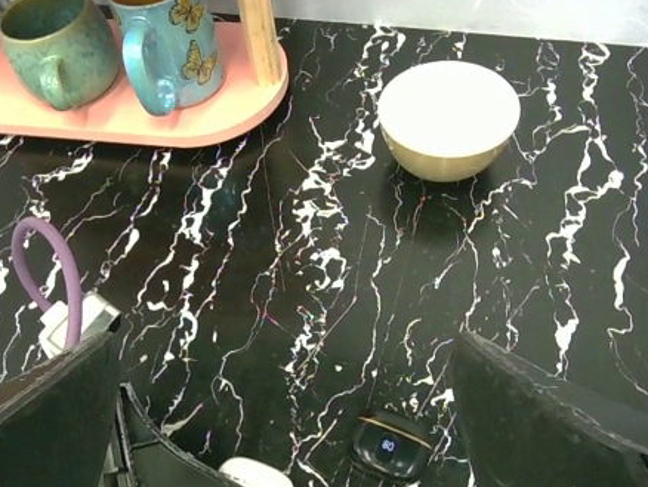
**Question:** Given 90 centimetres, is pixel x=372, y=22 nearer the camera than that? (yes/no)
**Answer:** Yes

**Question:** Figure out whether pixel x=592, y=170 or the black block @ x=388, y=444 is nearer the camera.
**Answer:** The black block @ x=388, y=444

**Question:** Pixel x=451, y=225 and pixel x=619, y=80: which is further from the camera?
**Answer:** Pixel x=619, y=80

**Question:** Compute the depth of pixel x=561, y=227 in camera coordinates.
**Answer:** 49 centimetres

